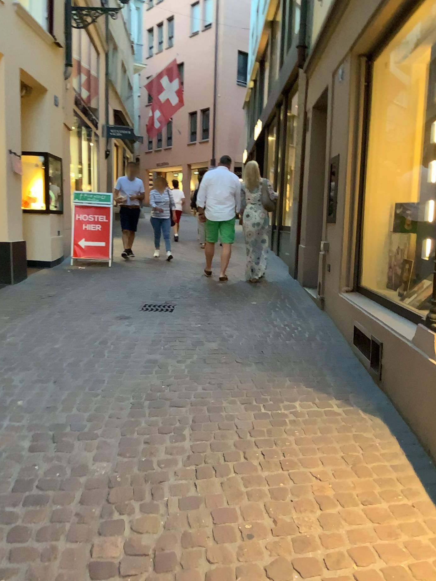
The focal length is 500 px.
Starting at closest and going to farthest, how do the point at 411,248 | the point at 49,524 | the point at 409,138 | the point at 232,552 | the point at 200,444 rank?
the point at 232,552 < the point at 49,524 < the point at 200,444 < the point at 411,248 < the point at 409,138

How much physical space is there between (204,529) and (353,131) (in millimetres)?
3667

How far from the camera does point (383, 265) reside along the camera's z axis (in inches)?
175

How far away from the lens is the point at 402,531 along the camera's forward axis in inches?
76.1

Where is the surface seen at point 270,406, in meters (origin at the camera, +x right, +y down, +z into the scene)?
(0.32, 0.70, 3.02)

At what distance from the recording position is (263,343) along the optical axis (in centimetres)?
425

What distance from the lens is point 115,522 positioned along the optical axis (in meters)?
1.99

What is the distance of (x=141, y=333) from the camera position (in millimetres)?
4467

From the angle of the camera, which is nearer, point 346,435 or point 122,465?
point 122,465

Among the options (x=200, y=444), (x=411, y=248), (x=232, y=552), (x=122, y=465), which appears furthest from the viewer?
(x=411, y=248)

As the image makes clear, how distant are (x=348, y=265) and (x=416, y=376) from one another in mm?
2134

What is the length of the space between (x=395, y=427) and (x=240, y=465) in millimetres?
924

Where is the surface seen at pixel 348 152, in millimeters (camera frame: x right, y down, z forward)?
(1175, -1245, 4526)

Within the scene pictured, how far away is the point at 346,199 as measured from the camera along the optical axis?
454 centimetres

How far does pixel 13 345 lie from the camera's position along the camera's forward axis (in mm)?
3934

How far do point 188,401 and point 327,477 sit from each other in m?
1.07

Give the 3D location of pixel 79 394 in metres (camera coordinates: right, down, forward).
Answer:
(-0.86, 0.65, 3.14)

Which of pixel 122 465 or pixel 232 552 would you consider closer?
pixel 232 552

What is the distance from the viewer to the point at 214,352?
401 cm

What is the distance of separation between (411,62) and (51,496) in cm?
418

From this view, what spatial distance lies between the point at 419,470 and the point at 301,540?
0.78 meters

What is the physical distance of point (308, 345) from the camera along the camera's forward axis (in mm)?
4193

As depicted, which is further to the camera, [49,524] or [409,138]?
[409,138]
